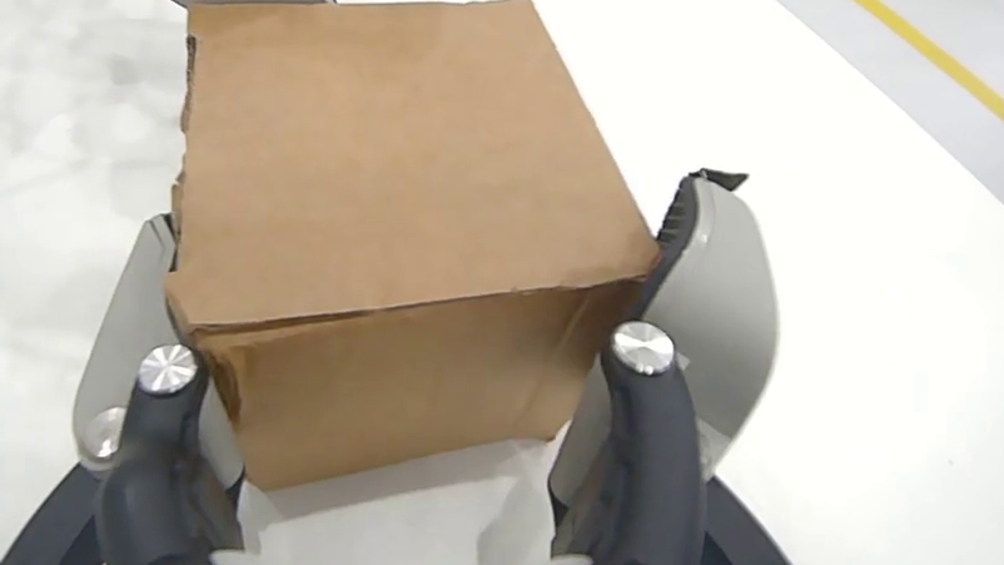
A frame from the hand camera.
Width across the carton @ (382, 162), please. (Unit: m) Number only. 0.081
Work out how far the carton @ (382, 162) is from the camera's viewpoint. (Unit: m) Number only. 0.111
